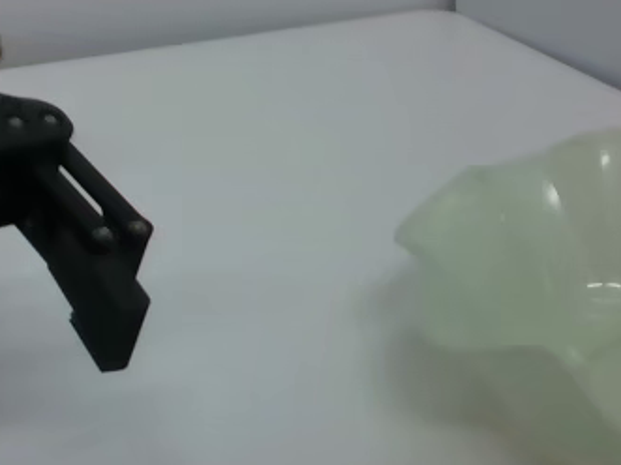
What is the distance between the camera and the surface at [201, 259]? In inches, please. 19.5
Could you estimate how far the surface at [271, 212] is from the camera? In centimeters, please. 53.8
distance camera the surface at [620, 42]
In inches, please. 26.8
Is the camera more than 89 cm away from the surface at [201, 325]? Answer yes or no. no
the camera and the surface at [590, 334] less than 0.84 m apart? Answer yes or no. yes
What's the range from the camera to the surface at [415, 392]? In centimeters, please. 40.1
